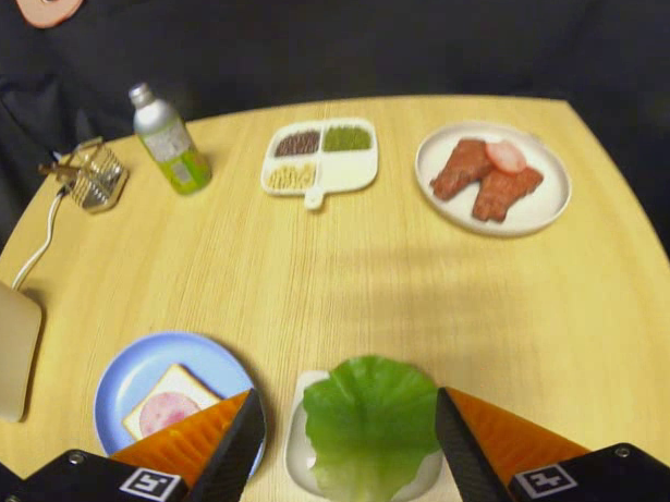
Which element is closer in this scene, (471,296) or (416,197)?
(471,296)

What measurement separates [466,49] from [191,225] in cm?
57.8

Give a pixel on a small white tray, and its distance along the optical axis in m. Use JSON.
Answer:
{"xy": [300, 458], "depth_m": 0.279}

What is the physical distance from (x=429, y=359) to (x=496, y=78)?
1.933 ft

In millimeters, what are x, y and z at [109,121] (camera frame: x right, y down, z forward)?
(-672, -438, 840)

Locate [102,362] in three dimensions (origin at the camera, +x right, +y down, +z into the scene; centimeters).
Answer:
(-30.6, 16.5, 37.6)

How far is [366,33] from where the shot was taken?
0.519 m

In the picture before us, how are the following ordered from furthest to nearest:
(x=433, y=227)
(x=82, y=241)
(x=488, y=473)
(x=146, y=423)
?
(x=82, y=241), (x=433, y=227), (x=146, y=423), (x=488, y=473)

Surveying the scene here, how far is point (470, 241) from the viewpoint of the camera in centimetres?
39.1

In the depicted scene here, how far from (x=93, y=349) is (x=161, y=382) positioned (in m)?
0.166

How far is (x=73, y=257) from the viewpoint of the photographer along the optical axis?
0.502m

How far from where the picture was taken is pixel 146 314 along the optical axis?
1.352 ft

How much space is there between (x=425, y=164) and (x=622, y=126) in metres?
0.542

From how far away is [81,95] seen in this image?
733 mm

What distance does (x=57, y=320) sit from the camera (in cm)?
42.5

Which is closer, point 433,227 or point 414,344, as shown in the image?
point 414,344

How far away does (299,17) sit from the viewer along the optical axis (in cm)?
50.2

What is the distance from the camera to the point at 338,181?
0.475 meters
